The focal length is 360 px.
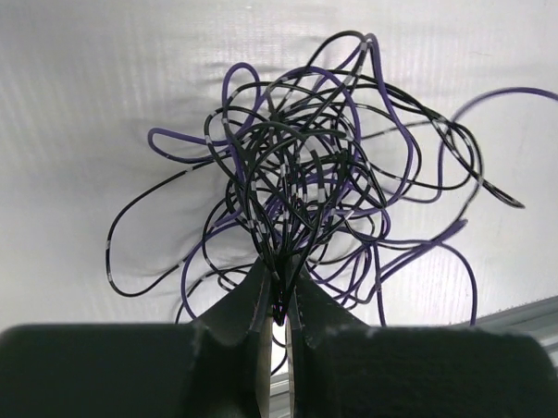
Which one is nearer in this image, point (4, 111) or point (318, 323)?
point (318, 323)

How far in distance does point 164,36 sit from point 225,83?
0.093ft

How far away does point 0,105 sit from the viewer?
13.0 cm

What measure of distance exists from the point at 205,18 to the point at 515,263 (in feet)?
0.82

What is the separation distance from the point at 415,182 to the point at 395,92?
0.164 ft

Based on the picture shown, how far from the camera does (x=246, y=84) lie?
0.15 m

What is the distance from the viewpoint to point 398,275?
21.7cm

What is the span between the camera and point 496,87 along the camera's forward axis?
0.20 meters

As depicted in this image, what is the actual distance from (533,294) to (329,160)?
0.22m

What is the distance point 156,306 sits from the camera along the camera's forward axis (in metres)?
0.17

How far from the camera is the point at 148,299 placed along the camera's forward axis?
0.17 meters

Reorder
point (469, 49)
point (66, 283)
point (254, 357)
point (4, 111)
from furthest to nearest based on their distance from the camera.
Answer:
point (469, 49) > point (66, 283) > point (4, 111) > point (254, 357)

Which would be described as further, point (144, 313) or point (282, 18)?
point (144, 313)

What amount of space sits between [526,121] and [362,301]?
143 mm

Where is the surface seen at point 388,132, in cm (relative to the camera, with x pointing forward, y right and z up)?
(18.2, 5.4, 3.9)

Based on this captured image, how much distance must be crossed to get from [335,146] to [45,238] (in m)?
0.13

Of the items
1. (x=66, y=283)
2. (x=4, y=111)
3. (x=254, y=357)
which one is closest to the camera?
(x=254, y=357)

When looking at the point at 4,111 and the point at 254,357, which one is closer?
the point at 254,357

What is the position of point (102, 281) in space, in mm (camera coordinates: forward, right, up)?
(162, -81, -33)

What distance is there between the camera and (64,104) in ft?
0.45

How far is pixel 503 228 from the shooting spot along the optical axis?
9.17 inches

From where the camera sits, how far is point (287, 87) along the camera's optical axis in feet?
0.49

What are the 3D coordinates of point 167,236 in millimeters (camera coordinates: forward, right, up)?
(164, -52, -13)
